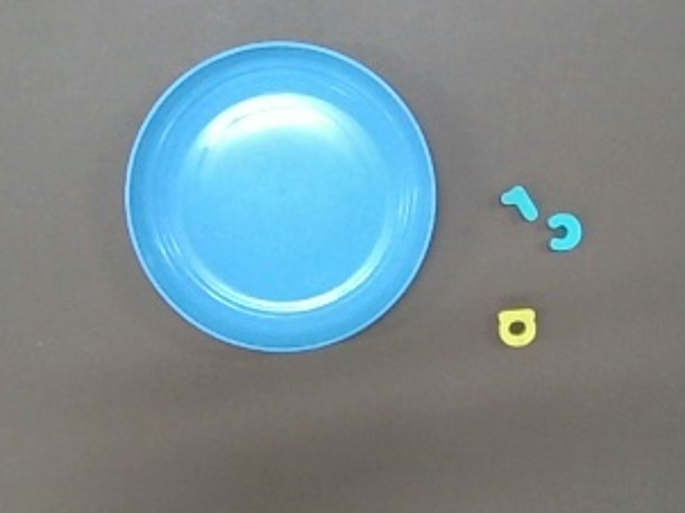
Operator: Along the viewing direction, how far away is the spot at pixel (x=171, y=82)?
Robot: 22.4 inches.
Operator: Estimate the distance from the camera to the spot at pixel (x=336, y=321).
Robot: 22.6 inches.
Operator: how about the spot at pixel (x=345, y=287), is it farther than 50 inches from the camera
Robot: No.
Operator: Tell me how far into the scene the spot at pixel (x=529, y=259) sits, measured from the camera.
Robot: 23.2 inches.
